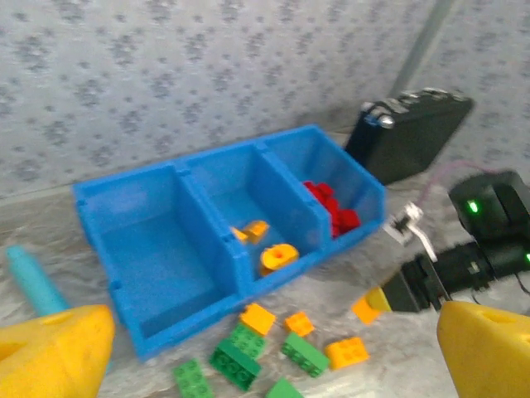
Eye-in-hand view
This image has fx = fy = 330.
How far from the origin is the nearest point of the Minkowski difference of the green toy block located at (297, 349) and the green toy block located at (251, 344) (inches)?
0.9 inches

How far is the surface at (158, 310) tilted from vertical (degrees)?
89 degrees

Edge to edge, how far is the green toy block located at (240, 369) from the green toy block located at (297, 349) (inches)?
1.8 inches

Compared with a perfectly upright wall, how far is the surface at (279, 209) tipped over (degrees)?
1 degree

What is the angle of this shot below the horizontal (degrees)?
46 degrees

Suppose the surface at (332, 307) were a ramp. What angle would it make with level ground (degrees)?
0 degrees

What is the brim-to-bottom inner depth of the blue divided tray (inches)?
4.2 inches

